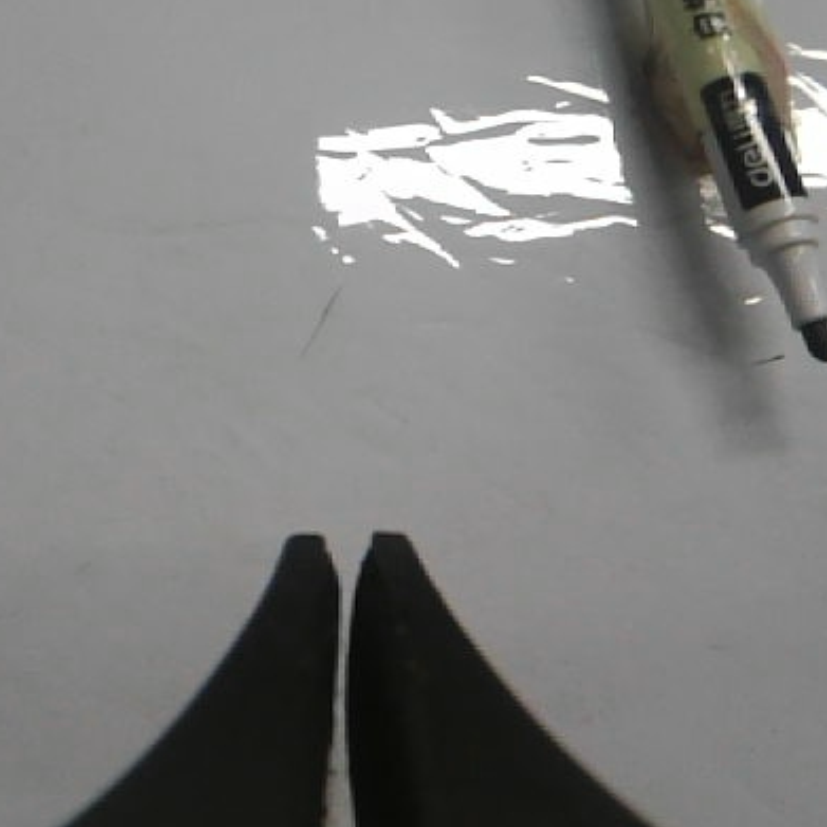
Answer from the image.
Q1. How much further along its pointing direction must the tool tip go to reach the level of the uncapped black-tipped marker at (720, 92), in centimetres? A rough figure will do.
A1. 11 centimetres

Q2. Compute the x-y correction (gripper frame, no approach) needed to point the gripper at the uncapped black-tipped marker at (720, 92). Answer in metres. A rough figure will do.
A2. right: 0.08 metres, up: 0.04 metres

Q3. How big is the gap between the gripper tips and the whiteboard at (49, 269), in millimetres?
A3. 124 millimetres

